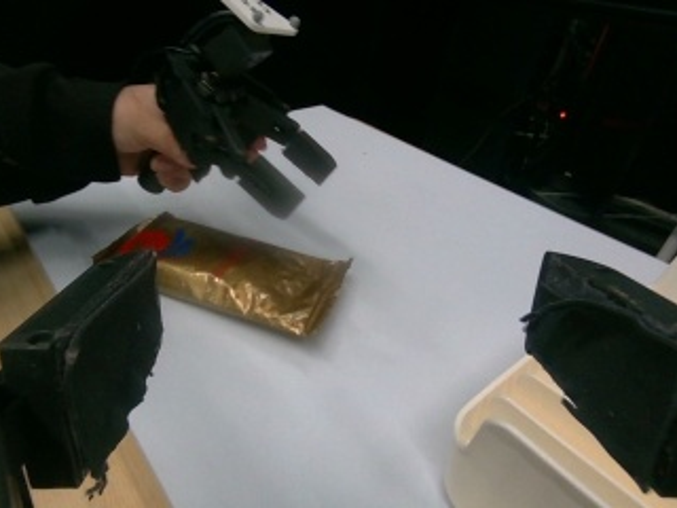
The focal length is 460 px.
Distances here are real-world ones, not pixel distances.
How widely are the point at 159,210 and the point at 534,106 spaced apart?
1.733 meters

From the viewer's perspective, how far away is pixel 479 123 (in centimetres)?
174.8

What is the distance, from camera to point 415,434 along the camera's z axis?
0.283 metres

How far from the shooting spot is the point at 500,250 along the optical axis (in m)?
0.471

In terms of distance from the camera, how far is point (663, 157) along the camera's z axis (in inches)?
76.99

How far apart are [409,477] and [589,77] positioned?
7.030 ft

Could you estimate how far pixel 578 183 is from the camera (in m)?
2.052

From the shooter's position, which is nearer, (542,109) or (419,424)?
(419,424)

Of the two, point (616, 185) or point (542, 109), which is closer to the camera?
point (616, 185)

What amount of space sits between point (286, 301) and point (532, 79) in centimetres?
157.4

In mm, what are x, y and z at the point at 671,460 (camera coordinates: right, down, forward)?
(46, 29, 68)

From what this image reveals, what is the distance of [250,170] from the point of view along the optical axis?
0.938ft

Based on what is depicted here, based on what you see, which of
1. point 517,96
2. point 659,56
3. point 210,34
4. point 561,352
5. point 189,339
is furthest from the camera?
point 659,56

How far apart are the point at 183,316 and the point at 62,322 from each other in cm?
28.9

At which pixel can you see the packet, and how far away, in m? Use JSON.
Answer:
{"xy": [231, 274], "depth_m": 0.343}

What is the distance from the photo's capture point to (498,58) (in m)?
1.640

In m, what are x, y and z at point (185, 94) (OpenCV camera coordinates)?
(-0.098, -0.102, 0.284)

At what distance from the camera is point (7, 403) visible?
0.057 m
